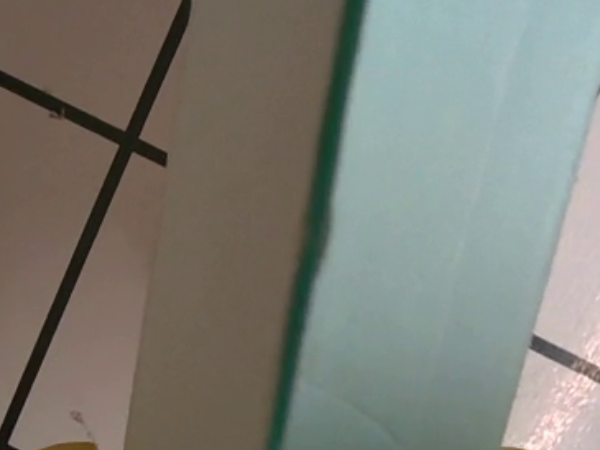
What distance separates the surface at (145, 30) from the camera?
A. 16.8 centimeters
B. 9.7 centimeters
A.
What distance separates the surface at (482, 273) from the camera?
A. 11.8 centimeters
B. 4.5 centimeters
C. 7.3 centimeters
C.
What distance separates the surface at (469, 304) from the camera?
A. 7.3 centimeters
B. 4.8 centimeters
A.
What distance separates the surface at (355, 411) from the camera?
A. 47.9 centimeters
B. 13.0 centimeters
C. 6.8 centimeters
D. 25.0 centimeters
C.
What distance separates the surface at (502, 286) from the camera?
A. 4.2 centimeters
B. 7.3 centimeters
B.
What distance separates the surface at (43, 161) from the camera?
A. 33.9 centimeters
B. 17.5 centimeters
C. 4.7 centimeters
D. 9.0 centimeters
B.
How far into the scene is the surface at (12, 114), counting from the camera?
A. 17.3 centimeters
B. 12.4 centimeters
A.
